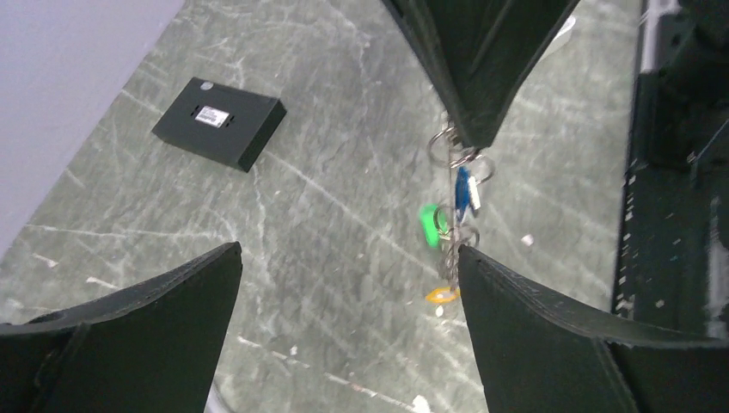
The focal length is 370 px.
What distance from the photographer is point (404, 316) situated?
0.343 metres

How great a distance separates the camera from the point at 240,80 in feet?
1.763

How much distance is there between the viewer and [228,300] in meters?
0.137

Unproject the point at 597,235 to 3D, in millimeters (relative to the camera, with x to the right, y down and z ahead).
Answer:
(213, 24, 334)

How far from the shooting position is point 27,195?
512 millimetres

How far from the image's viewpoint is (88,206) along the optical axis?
501mm

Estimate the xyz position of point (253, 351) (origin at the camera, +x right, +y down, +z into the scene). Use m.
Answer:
(-0.108, 0.139, 0.362)

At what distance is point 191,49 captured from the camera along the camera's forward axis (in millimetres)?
598

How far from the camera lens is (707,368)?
45mm

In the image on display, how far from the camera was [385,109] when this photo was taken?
0.453 metres

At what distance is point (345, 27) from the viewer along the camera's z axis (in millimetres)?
536

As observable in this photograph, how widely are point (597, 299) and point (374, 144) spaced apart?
269 mm

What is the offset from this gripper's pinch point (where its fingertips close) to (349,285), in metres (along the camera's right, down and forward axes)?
(-0.008, 0.058, 0.219)

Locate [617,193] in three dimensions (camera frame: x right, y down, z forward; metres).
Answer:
(0.239, -0.015, 0.346)

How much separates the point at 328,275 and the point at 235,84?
0.331 metres

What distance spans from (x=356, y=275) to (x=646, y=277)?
0.830ft

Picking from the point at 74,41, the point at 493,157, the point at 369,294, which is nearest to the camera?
the point at 369,294

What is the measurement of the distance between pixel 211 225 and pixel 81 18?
38.3cm

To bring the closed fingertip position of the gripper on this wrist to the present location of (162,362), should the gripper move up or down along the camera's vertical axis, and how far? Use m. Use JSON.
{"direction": "down", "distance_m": 0.021}

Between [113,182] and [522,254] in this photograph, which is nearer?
[522,254]

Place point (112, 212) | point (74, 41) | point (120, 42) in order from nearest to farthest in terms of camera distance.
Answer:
point (112, 212)
point (74, 41)
point (120, 42)

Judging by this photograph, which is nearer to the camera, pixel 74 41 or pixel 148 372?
pixel 148 372

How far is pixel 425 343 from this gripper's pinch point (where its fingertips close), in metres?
0.215

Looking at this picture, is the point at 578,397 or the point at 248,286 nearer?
the point at 578,397

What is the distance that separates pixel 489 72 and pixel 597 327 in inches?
3.97

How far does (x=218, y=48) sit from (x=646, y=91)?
57.5 cm

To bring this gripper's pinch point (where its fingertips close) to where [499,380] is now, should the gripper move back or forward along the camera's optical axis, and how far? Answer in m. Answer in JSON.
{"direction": "back", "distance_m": 0.046}
